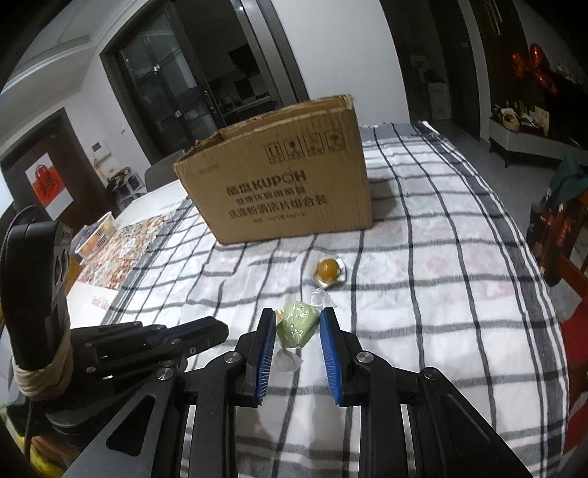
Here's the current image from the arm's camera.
Query: How far is pixel [203, 88] away from pixel [135, 122], in m? No need to be exact.
Result: 0.8 metres
Query: How far is pixel [259, 80] away from pixel [459, 286], in m? No need to be exact.
Result: 4.0 metres
Query: How far is pixel [337, 145] away from pixel [179, 229], in m? No need to be exact.
Result: 0.4 metres
